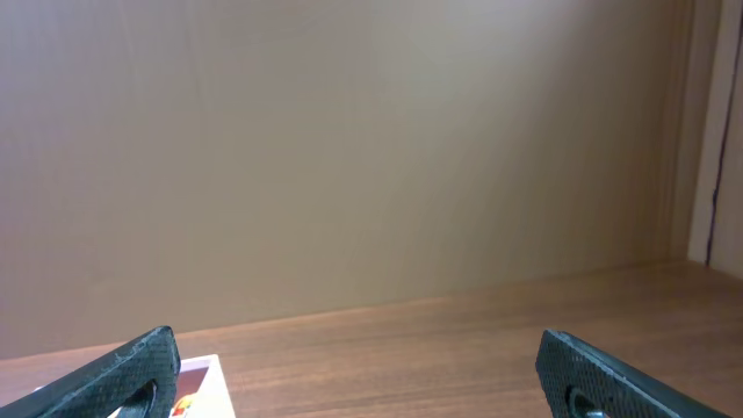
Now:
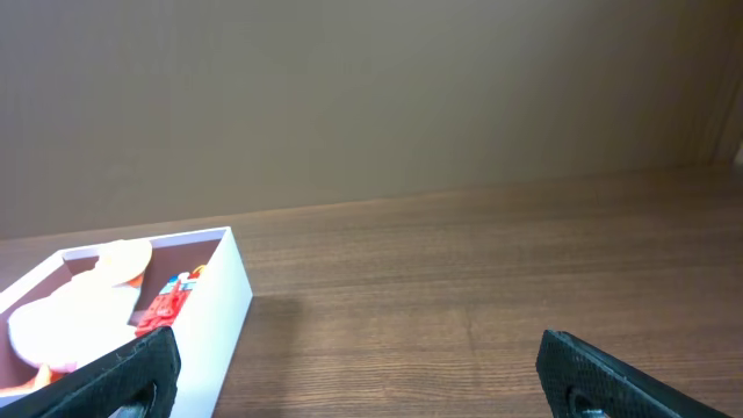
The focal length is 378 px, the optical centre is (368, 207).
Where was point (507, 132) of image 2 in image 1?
[479, 240]
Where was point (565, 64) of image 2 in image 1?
[523, 179]
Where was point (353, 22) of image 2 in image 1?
[333, 149]
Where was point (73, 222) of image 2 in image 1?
[44, 343]
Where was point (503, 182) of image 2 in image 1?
[479, 286]
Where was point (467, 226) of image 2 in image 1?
[448, 336]
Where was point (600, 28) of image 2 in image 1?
[548, 150]
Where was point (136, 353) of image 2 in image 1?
on the gripper
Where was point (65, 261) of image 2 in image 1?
hidden
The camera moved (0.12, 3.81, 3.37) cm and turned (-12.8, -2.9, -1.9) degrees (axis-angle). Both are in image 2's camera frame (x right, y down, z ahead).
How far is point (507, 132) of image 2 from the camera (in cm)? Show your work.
Match in image 1: (479, 240)
Lens distortion: small
Without the rotation = (479, 240) rotated by (12.8, 2.9, 1.9) degrees = (501, 159)
Parallax in y = 159 - 132 = 27 px
Pixels from centre = 159 - 207 = -48 px
Depth = (focal length * move down - pixels from centre * move ahead) / parallax = (378 * 3.81 - (-48) * 3.37) / 27 = (1440.18 - (-161.76)) / 27 = 1601.94 / 27 = 59.3 cm
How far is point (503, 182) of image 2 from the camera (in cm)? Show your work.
Match in image 1: (479, 286)
Lens distortion: small
Without the rotation = (479, 286) rotated by (12.8, 2.9, 1.9) degrees = (496, 205)
Parallax in y = 205 - 182 = 23 px
Pixels from centre = 205 - 207 = -2 px
Depth = (focal length * move down - pixels from centre * move ahead) / parallax = (378 * 3.81 - (-2) * 3.37) / 23 = (1440.18 - (-6.74)) / 23 = 1446.92 / 23 = 62.9 cm
